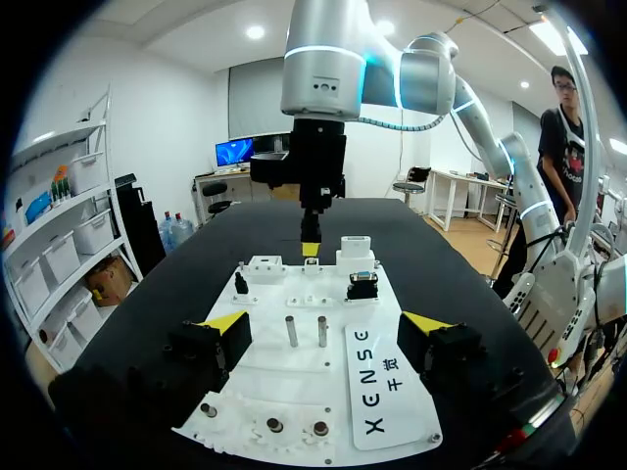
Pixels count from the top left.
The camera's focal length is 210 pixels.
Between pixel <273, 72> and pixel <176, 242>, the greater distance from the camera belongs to pixel <273, 72>.
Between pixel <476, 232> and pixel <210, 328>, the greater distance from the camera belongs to pixel <476, 232>.
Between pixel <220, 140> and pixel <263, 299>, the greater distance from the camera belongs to pixel <220, 140>.
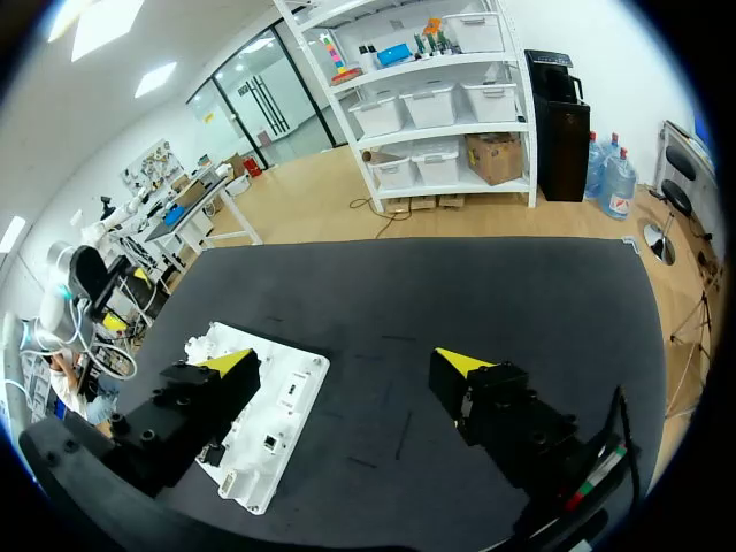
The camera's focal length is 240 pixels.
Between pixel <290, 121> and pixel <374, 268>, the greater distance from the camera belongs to pixel <290, 121>.
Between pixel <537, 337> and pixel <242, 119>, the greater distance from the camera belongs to pixel <242, 119>.
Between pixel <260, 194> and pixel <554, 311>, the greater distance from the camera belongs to pixel <260, 194>.
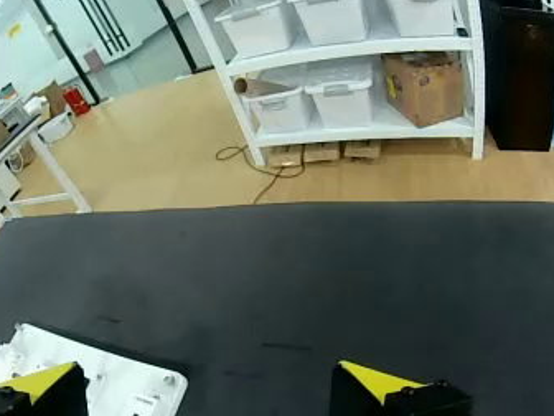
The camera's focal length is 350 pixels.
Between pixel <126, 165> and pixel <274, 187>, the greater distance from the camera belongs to pixel <126, 165>.
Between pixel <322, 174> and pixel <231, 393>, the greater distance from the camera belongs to pixel <322, 174>.
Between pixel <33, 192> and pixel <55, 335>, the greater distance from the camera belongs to pixel <33, 192>.
